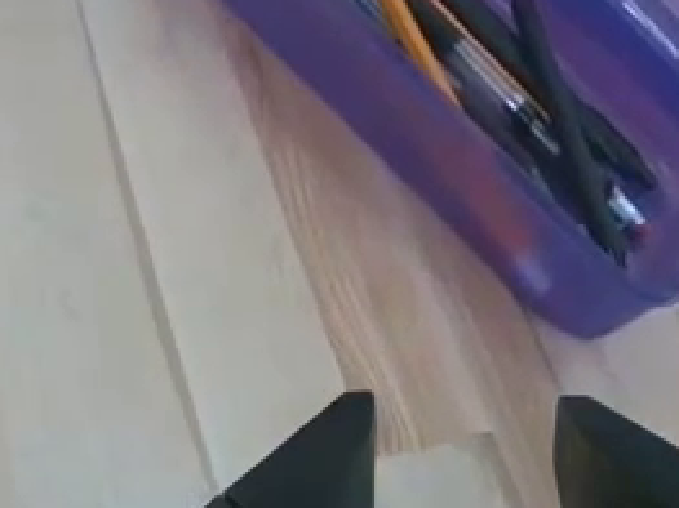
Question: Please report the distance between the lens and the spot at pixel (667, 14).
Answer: 18.0 in

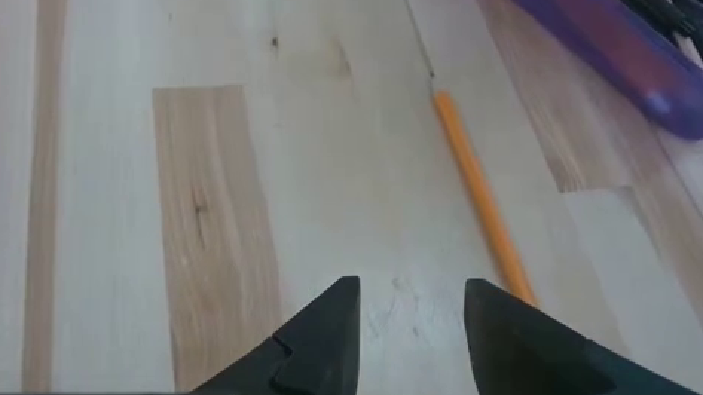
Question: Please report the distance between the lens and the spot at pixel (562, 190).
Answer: 9.0 in

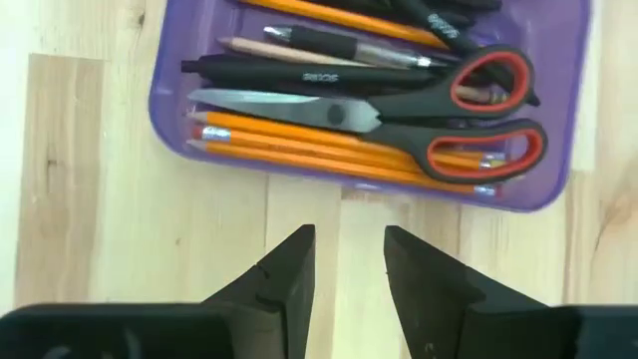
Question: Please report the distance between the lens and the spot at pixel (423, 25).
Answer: 7.2 in

